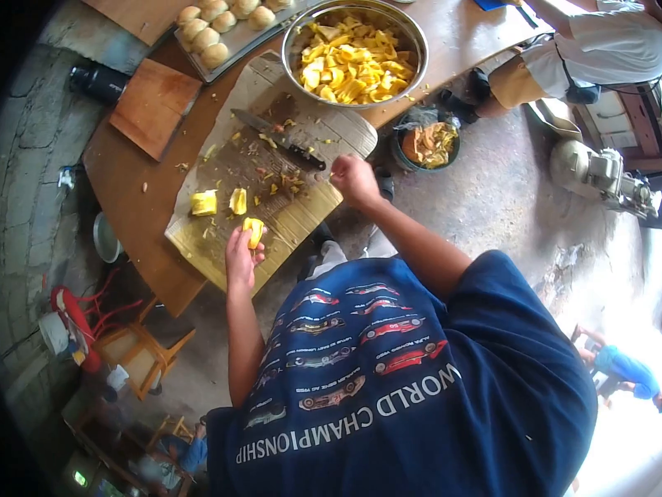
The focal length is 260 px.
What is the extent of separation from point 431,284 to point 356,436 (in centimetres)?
32.2

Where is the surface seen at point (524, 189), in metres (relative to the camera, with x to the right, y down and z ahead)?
(1.378, -0.438, 1.417)

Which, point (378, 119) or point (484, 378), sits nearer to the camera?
point (484, 378)

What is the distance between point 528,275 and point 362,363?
2.103 m

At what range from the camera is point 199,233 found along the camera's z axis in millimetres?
672

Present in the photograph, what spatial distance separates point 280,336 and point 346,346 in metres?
0.104

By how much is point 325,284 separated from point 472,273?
23.8cm

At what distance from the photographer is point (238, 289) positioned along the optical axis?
1.562ft

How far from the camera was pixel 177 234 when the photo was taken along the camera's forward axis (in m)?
0.654

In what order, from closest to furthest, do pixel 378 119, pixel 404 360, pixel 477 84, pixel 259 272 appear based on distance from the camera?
1. pixel 404 360
2. pixel 378 119
3. pixel 259 272
4. pixel 477 84

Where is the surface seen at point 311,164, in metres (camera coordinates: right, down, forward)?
(-0.054, -0.216, 0.632)

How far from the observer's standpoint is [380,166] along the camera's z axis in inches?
55.17

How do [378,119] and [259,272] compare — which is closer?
[378,119]

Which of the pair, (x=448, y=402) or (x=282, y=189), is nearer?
(x=448, y=402)

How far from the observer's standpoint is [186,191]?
0.651 metres

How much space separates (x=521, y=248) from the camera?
5.006ft

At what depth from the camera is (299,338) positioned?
0.305m

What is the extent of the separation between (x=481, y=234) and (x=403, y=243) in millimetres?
1355

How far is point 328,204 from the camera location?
650 millimetres

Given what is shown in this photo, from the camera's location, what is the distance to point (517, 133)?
1.311m

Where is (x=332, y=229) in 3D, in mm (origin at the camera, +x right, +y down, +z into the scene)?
(8, -110, 1482)

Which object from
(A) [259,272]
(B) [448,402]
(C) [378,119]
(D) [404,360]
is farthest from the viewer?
(A) [259,272]

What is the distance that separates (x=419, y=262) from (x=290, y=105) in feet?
1.702
